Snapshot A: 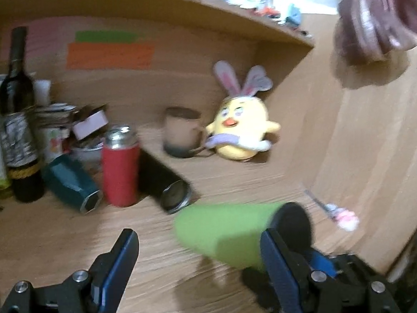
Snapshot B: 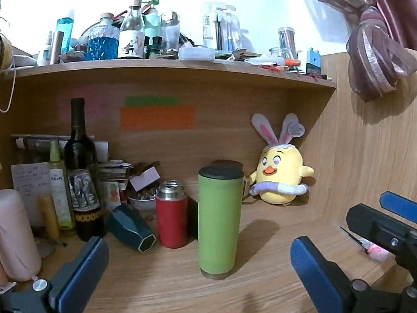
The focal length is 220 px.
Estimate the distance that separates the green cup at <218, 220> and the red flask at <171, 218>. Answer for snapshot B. Roughly 5.0 inches in a straight line.
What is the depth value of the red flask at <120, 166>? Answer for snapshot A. 12.4 inches.
